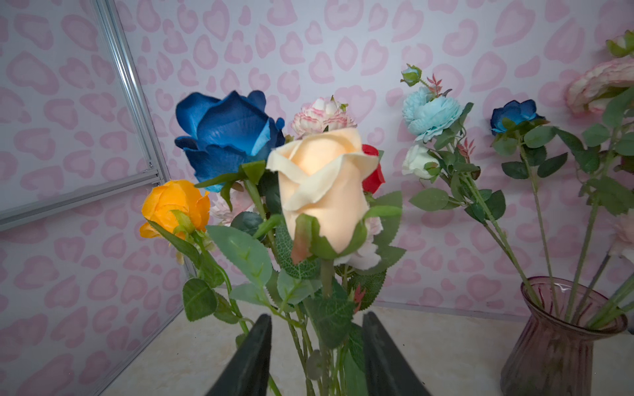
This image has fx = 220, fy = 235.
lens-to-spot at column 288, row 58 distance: 51.8 cm
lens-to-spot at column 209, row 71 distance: 57.6 cm
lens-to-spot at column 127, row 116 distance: 62.9 cm
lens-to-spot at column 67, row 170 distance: 51.1 cm
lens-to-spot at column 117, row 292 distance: 60.1 cm
